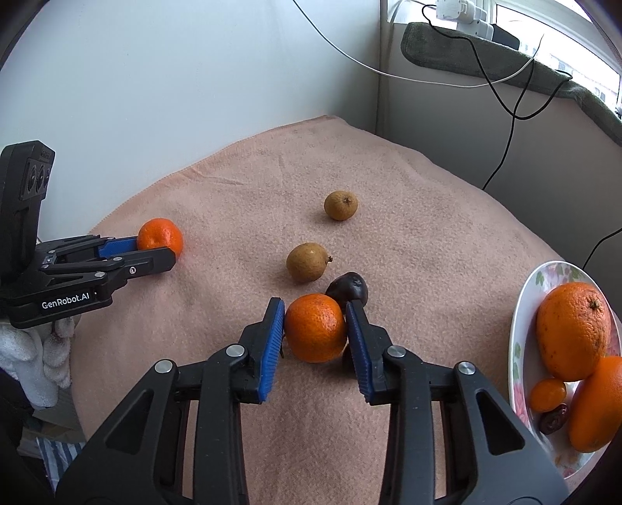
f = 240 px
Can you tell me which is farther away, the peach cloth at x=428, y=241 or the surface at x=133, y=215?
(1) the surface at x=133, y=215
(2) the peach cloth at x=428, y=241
(1)
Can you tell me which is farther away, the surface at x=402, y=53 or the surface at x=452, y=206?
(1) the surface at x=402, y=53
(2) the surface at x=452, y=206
(1)
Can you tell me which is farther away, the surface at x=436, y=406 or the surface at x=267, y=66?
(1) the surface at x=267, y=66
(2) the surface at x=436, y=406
(1)
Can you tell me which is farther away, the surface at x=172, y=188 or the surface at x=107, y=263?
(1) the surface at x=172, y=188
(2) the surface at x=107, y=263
(1)
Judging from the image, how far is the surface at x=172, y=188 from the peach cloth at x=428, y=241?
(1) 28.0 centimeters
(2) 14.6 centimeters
(1)
